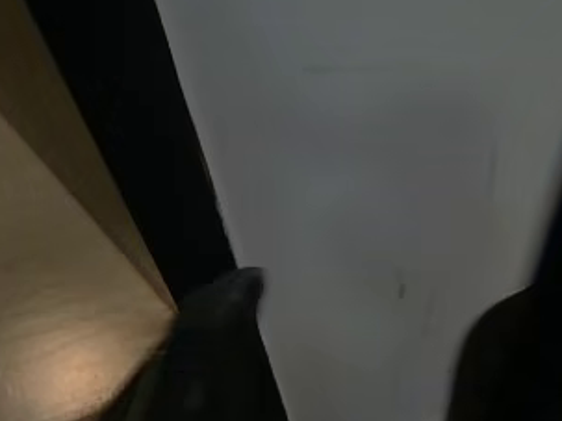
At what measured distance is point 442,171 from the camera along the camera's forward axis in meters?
0.321

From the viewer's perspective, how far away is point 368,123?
0.914 feet

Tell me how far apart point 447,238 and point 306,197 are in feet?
0.325

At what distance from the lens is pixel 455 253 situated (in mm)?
387

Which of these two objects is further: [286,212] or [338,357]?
[338,357]

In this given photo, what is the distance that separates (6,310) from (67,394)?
5.01 inches

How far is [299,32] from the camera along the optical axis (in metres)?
0.232

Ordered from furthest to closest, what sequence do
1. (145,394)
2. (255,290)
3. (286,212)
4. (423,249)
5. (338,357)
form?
(338,357) → (423,249) → (286,212) → (255,290) → (145,394)

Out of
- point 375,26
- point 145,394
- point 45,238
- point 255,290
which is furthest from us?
point 45,238

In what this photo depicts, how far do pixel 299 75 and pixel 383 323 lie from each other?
0.726 feet

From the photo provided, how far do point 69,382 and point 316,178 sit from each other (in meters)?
0.624

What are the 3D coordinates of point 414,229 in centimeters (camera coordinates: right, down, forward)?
(6.4, 0.8, 35.4)

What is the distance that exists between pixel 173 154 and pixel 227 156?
0.021 meters

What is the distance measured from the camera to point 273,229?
0.319m

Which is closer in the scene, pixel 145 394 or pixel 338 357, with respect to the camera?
pixel 145 394

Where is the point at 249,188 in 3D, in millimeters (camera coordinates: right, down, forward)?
(-12, -9, 292)

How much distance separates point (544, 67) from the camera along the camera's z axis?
0.282 metres

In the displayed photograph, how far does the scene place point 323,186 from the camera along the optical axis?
0.304m

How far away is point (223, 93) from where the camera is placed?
0.246m

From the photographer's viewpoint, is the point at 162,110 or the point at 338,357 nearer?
the point at 162,110

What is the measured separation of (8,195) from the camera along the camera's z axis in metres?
0.960

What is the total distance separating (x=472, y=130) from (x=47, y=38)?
0.560ft

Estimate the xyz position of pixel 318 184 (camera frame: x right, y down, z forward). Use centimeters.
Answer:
(1.5, -1.1, 30.2)
